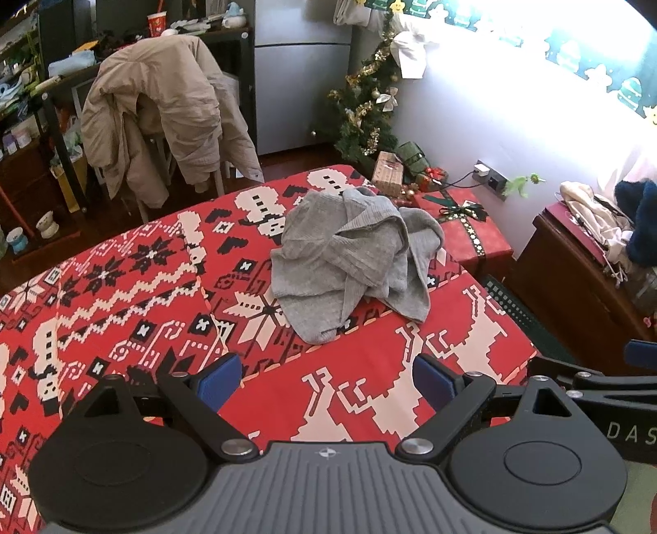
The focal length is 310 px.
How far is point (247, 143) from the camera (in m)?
0.931
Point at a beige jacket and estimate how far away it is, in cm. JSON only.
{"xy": [163, 84], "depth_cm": 61.0}
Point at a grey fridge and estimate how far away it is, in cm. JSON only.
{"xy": [302, 51], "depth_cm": 109.8}
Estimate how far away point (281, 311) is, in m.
0.329
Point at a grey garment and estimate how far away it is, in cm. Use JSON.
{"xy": [350, 247], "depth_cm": 31.9}
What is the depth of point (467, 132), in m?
0.960
